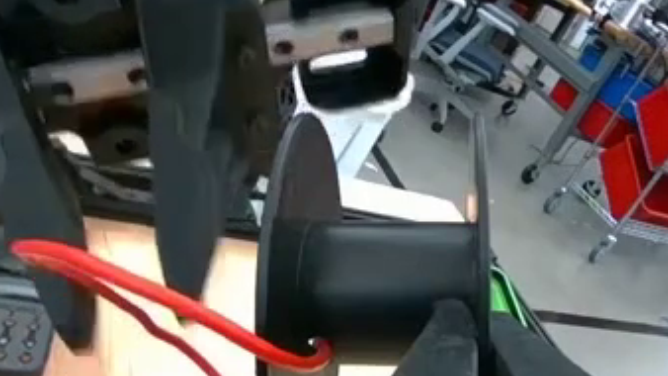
Query: In this picture, how far from the camera is the spot at pixel x=536, y=151? Say it as you would aloud.
Result: four hundred fifteen centimetres
Query: How far from the camera would you say the black spool at x=356, y=293 is? Say it as you would aloud.
Result: twelve centimetres
Query: How far away does the spot at pixel x=508, y=204 sit from the point where this was shot? Say it as you would aloud.
Result: three hundred twenty-two centimetres
Query: Compute the norm of the vector from the black spool at x=356, y=293 to the spot at pixel x=508, y=204. Say it as you would aloud.
Result: three hundred twenty-three centimetres
Query: What's the camera's distance to the spot at pixel x=639, y=260? Say it as you would aloud.
Result: three hundred thirty-five centimetres
Query: Let me know the depth of the spot at pixel x=649, y=309. Say it as you would aloud.
Result: two hundred eighty-seven centimetres
